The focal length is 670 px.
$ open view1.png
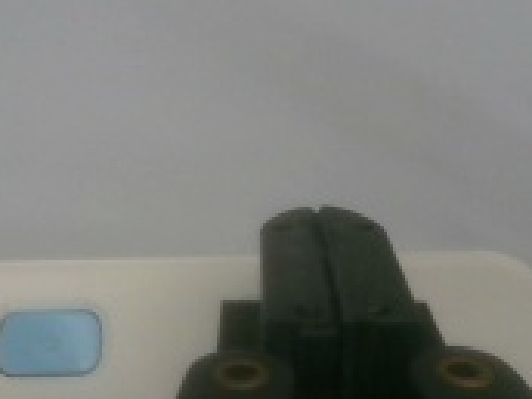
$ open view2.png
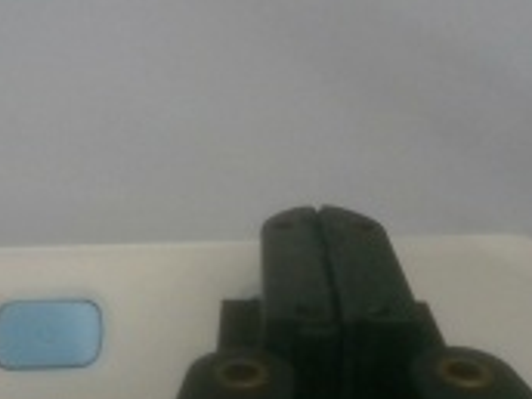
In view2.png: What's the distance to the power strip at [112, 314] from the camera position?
~4.4 in

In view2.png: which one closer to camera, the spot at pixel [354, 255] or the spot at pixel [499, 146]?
the spot at pixel [354, 255]

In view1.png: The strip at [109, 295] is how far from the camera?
~4.7 in

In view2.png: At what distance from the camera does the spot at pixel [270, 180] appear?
~6.1 in

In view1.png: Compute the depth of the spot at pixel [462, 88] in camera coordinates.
~7.1 in

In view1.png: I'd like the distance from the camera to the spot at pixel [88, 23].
~7.0 in

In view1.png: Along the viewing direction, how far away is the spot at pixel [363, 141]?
~6.7 in

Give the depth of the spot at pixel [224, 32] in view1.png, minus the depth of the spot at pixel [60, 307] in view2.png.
2.7 in

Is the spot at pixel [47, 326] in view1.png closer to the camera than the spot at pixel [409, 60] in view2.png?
yep

